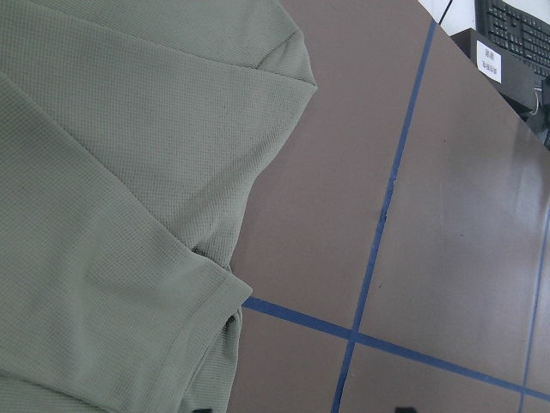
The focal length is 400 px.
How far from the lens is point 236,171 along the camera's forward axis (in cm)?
32.6

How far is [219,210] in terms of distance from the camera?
312 millimetres

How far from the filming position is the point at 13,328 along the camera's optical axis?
23.3 cm

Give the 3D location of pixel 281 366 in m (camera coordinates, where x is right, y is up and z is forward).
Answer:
(0.005, -0.139, 0.351)

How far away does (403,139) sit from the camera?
0.464m

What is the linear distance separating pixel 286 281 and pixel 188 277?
9.8cm

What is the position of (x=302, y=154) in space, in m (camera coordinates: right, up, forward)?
(0.026, 0.051, 0.376)

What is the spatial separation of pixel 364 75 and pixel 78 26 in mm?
283

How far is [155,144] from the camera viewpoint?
0.950 feet

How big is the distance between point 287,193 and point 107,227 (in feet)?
0.518

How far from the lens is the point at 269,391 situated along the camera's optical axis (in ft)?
1.124

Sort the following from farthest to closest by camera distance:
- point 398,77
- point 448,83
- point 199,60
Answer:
point 448,83 → point 398,77 → point 199,60

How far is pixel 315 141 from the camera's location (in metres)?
0.385

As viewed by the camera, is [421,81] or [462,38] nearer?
[421,81]

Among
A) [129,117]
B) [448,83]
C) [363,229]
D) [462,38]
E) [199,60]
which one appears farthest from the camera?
[462,38]

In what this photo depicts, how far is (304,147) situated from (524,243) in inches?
18.27

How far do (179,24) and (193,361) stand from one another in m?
0.257

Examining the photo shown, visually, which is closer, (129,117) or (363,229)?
(129,117)

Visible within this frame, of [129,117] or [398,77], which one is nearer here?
[129,117]

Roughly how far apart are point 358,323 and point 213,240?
7.49 inches

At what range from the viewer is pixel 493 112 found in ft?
1.938

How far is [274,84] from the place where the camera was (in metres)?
0.357

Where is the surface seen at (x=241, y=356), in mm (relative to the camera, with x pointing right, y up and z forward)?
(-28, -122, 329)
